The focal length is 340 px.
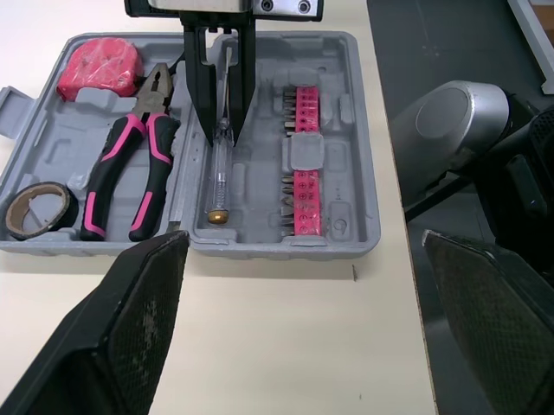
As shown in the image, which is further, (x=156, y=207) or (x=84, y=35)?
(x=84, y=35)

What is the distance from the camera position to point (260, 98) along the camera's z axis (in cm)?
26.2

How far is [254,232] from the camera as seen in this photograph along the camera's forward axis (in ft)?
0.701

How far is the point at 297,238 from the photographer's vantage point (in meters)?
0.200

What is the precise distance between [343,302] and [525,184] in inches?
7.23

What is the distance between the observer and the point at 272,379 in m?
0.180

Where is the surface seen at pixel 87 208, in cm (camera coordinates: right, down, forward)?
(-11.9, -0.2, 21.0)

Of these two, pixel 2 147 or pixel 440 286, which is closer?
pixel 440 286

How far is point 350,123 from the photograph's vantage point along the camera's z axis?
0.243 m

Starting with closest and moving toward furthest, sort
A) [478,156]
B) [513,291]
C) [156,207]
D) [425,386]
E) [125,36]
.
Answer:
[513,291] → [425,386] → [156,207] → [125,36] → [478,156]

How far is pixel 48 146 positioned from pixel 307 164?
0.192m

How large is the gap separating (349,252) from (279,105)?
0.129 metres

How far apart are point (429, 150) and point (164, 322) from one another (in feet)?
1.144

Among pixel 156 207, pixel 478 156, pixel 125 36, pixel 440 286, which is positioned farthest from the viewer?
pixel 478 156

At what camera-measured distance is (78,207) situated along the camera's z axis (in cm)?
22.4

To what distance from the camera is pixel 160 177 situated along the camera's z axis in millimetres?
222

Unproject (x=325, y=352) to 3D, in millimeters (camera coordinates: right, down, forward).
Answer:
(25, 77, 186)

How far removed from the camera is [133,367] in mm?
63

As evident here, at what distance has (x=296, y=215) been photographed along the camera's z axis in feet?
0.694

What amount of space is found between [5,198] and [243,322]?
177mm

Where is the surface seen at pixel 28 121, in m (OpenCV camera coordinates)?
(-0.184, -0.066, 0.247)

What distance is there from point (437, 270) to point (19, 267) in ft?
0.782

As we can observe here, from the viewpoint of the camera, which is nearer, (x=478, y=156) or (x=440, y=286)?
(x=440, y=286)
